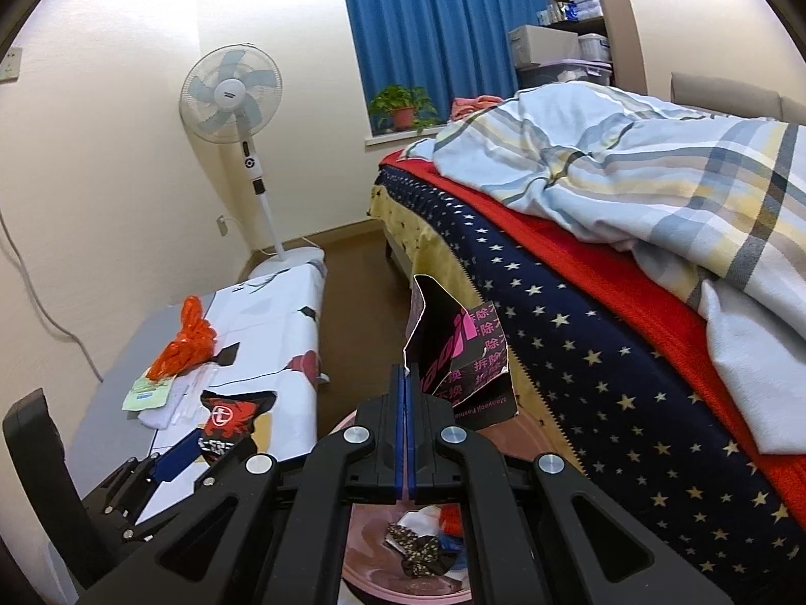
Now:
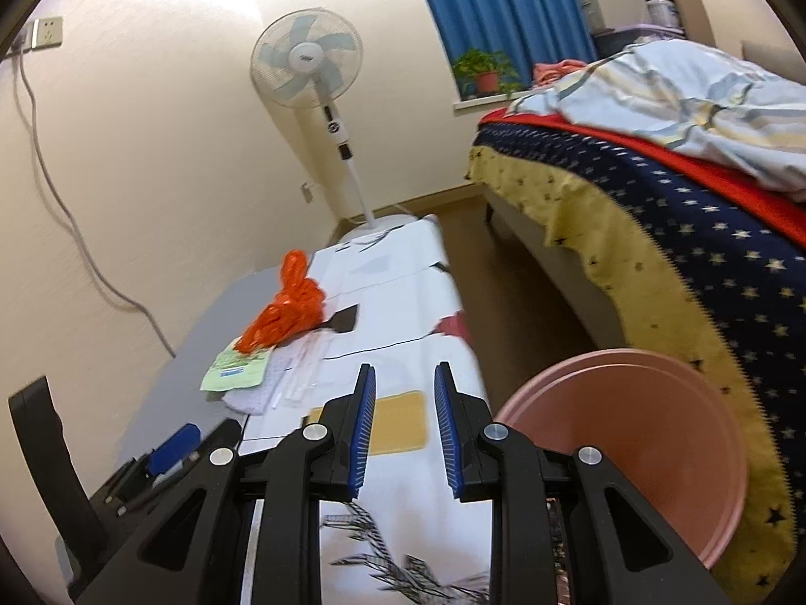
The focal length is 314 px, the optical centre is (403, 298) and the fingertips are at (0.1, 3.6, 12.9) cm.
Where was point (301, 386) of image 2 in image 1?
[192, 407]
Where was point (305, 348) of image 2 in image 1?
[197, 378]
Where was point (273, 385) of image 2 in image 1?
[174, 406]
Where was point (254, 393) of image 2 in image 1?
[160, 412]
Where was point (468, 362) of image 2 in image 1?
[305, 393]
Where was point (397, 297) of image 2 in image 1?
[268, 337]
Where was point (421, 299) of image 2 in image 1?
[284, 339]
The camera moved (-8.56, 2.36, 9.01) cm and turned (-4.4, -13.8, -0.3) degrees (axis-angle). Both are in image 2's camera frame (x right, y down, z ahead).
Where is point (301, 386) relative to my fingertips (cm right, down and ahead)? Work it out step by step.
In image 1: (192, 407)
Lens distortion: too large to triangulate
Estimated depth: about 30.7 cm
Right of the camera: about -10.7 cm
Down from the camera: about 9.2 cm
Offset = (right, down, depth) - fingertips = (-10.7, 9.2, 30.7) - (0.1, 3.6, 12.9) = (-10.8, 5.6, 17.8) cm
If I closed now, would that point be between the fingertips? no
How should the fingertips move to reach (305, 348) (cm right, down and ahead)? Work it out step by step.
In image 1: (197, 378)
Lens distortion: too large to triangulate
Estimated depth: about 35.8 cm
Right of the camera: about -11.6 cm
Down from the camera: about 5.9 cm
Offset = (right, down, depth) - fingertips = (-11.6, 5.9, 35.8) - (0.1, 3.6, 12.9) = (-11.7, 2.3, 22.9) cm
If I closed now, would that point be between the fingertips? no
